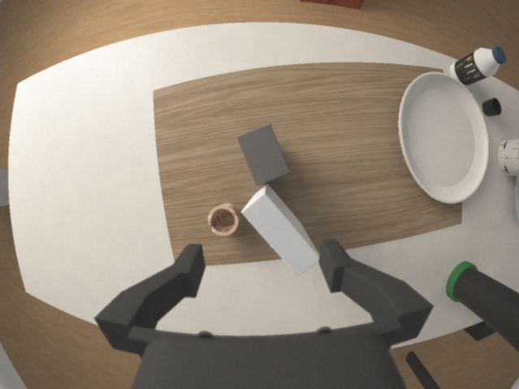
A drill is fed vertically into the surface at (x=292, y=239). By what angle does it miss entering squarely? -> 0°
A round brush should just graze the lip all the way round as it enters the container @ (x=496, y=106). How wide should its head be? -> 3.5 cm
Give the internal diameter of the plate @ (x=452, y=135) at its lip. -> 23.6 cm
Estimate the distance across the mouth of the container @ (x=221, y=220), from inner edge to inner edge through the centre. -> 3.5 cm
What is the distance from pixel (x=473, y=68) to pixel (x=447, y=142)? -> 15.8 cm
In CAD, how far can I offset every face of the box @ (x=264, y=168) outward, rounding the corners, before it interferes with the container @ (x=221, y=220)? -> 5.2 cm
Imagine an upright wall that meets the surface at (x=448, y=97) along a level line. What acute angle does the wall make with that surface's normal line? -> 2°
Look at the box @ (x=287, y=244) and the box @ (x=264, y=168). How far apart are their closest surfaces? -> 0.5 cm
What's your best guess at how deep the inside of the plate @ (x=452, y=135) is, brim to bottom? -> 2.0 cm
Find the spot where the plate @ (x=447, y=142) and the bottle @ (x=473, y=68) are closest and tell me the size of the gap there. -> 1.1 cm
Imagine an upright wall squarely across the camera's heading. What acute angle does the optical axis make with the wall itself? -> 6°
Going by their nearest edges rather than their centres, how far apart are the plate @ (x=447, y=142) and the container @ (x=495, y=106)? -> 3.7 cm
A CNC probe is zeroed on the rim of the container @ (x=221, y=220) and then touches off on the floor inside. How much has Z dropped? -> 3.2 cm
